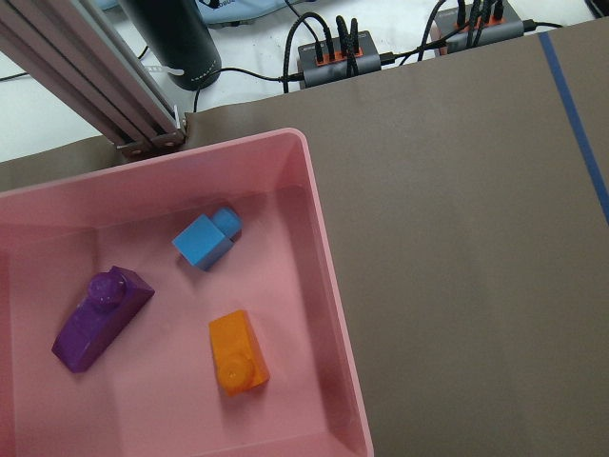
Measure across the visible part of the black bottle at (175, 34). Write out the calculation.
Actual size ≈ 6.9 cm
Opposite edges: (152, 51), (200, 17)
Apparent size = √((200 − 152)² + (51 − 17)²) = 59 px
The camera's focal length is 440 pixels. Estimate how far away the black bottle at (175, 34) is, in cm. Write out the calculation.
Distance from the camera = focal length × actual size ÷ apparent size = 440 × 6.9 ÷ 59 = 51.5 cm
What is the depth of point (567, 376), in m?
0.37
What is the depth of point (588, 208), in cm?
39.9
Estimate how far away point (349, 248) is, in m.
0.41
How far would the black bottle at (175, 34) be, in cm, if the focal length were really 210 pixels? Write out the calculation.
Distance from the camera = focal length × actual size ÷ apparent size = 210 × 6.9 ÷ 59 = 24.6 cm
